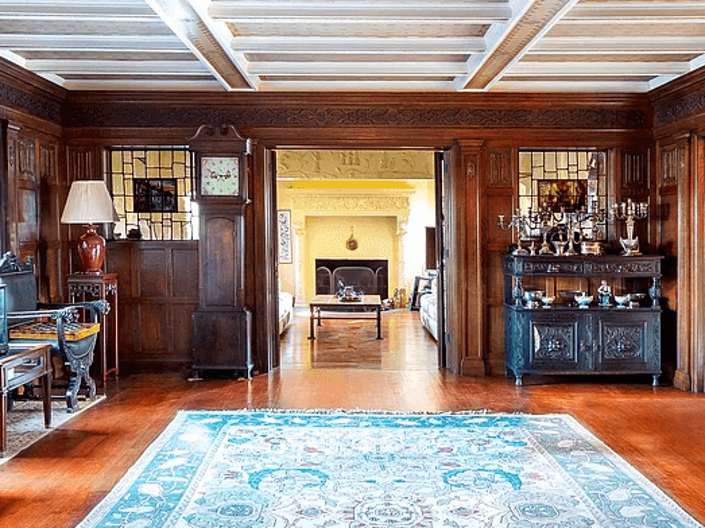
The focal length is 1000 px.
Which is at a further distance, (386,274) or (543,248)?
(386,274)

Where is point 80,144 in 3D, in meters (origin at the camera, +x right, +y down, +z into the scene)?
(-2.70, -1.16, 10.07)

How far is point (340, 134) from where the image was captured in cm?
996

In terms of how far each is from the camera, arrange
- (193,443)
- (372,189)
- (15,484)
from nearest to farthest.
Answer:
1. (15,484)
2. (193,443)
3. (372,189)

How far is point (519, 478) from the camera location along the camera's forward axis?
5545 millimetres

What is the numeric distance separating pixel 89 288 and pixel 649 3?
568 cm

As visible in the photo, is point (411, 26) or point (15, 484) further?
point (411, 26)

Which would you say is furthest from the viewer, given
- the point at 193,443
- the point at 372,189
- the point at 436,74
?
the point at 372,189

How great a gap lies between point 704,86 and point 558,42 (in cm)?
193

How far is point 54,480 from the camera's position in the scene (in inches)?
220

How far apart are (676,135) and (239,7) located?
4748 millimetres

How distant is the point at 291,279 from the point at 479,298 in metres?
10.6

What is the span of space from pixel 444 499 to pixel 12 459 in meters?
2.79

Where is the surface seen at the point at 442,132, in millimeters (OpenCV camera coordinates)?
(886, -1269, 9962)

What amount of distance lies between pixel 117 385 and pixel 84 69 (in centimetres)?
284

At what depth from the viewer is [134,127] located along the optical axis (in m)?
10.0

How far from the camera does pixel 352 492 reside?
5257mm

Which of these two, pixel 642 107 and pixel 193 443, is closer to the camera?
pixel 193 443

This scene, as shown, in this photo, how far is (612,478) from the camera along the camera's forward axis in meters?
5.54

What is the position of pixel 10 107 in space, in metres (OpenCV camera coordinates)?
(-2.85, -1.29, 8.48)

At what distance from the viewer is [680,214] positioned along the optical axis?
9206 mm

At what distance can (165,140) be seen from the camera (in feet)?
33.2

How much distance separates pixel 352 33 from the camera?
7055 mm
